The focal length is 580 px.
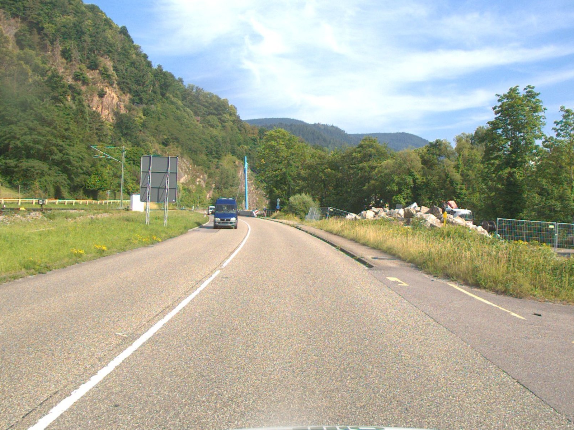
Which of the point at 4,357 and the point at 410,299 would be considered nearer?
the point at 4,357

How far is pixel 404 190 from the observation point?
7297cm

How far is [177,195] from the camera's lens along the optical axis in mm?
39509

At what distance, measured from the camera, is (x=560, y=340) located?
7565 mm

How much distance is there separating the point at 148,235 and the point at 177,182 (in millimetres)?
11362

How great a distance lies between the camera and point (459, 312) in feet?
30.6

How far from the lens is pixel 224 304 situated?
32.1ft

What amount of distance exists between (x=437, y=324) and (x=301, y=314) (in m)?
2.05

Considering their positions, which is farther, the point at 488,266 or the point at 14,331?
the point at 488,266

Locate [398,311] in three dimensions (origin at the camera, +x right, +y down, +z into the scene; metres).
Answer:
(1.74, 1.44, 9.05)

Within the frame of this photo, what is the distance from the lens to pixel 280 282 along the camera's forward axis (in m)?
12.9

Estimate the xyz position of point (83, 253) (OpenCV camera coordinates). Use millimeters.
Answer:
(-6200, 1136, 17923)

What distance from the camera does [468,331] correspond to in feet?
24.8

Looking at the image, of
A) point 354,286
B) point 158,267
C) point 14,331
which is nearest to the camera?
point 14,331

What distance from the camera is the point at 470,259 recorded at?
13761 mm

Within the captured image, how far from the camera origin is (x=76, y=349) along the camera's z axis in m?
6.67

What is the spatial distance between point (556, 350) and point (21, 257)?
46.0 ft

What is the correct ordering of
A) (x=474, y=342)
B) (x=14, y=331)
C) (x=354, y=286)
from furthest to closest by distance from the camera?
(x=354, y=286) → (x=14, y=331) → (x=474, y=342)

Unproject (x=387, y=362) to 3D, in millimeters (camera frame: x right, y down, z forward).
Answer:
(1056, 1475, 6052)

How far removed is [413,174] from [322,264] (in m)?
57.8

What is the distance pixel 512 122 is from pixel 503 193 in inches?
271

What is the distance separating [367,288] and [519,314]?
10.7 feet

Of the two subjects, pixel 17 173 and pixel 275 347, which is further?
pixel 17 173
